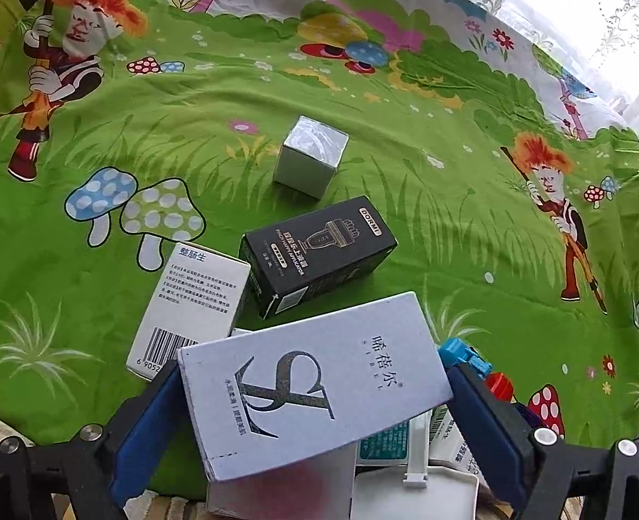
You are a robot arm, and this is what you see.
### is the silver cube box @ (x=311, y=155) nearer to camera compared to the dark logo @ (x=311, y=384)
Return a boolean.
False

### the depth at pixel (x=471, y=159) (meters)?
0.339 m

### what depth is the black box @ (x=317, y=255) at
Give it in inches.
6.9 in

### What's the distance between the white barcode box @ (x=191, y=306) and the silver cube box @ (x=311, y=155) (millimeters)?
128 mm

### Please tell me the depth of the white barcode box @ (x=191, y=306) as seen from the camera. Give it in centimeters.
14.1 cm

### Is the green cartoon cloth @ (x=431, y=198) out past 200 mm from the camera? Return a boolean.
True

